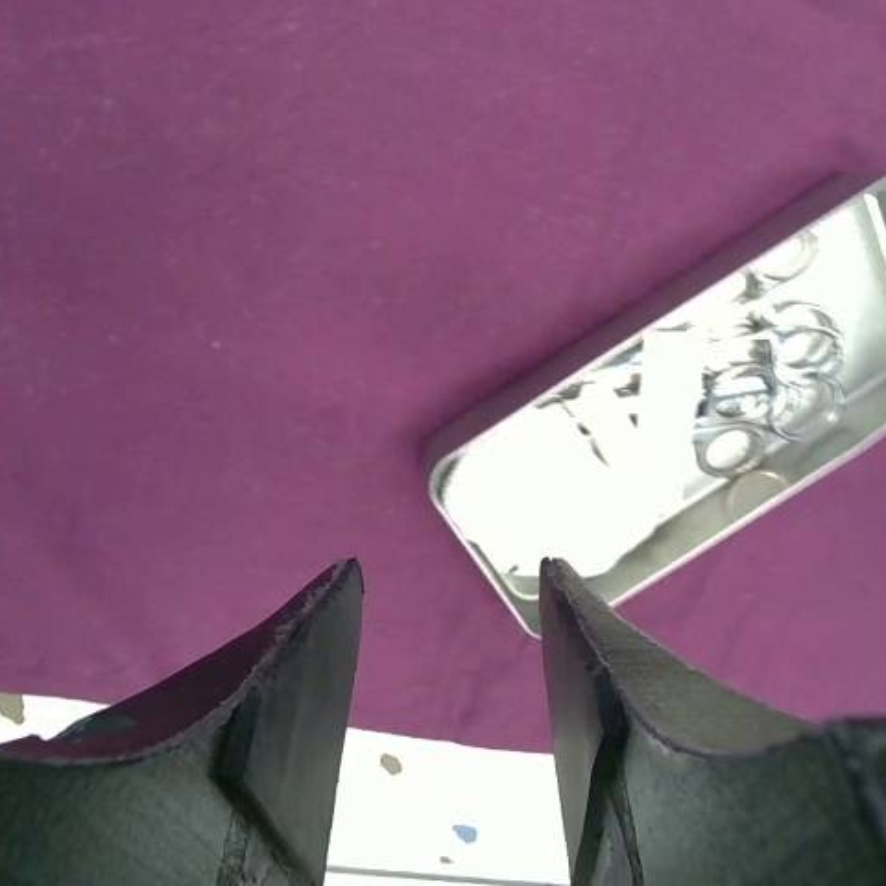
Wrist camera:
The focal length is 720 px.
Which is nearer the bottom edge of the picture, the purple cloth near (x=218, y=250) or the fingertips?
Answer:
The fingertips
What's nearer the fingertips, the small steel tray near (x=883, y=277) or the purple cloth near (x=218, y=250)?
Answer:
The purple cloth
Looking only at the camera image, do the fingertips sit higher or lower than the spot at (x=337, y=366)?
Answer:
Lower
